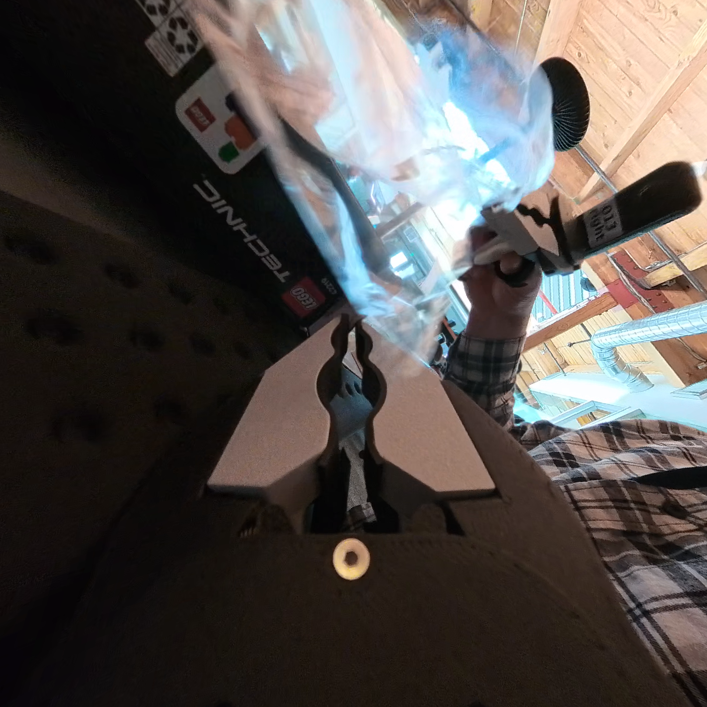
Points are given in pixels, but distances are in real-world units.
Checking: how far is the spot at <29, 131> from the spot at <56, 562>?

approximately 14.8 cm

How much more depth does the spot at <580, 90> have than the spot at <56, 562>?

approximately 123.0 cm

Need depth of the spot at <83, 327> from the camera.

approximately 7.5 cm

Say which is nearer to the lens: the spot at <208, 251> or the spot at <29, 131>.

the spot at <29, 131>

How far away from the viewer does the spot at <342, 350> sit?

approximately 12.0 cm

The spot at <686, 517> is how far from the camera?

approximately 21.1 cm

